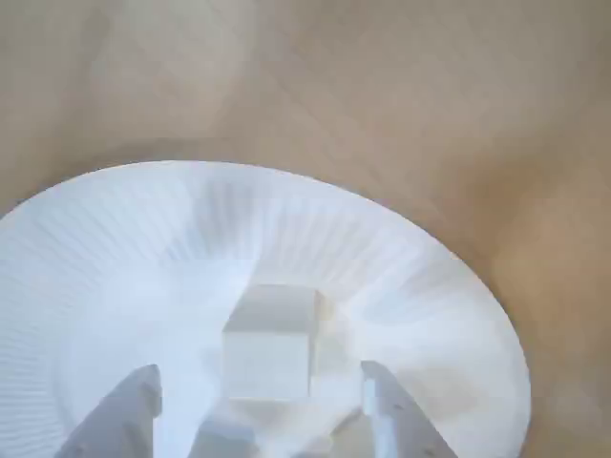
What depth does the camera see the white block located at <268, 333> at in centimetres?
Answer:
12.1 cm
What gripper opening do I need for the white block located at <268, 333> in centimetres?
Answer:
2.1 cm
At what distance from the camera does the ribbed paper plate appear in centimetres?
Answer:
13.4 cm
